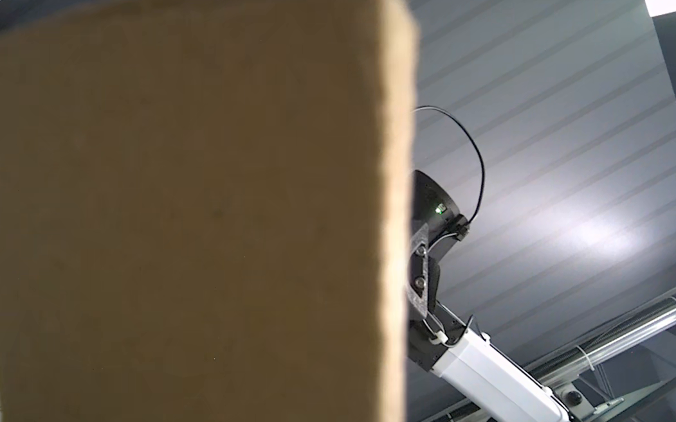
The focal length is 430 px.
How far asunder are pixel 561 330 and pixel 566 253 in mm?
139

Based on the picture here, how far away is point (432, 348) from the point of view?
45.0 cm

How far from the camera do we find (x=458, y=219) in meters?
0.449

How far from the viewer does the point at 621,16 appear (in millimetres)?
813

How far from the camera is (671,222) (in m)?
0.911

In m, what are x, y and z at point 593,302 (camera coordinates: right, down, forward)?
(0.449, 0.156, 0.913)

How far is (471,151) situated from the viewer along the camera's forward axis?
796mm

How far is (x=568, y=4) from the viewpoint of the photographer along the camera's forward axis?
788 millimetres

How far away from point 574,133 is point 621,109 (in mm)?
84

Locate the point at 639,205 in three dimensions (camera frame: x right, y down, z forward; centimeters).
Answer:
(51.0, -1.0, 89.2)

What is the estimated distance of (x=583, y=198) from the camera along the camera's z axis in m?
0.866

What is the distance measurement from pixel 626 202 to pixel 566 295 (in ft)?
0.596

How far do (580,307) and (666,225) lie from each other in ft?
0.646

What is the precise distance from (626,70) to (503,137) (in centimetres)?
22.0

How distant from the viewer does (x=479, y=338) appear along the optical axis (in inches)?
19.01

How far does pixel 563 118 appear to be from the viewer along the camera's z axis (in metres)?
0.827

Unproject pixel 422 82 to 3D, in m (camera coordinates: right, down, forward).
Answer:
(0.130, -0.198, 0.756)
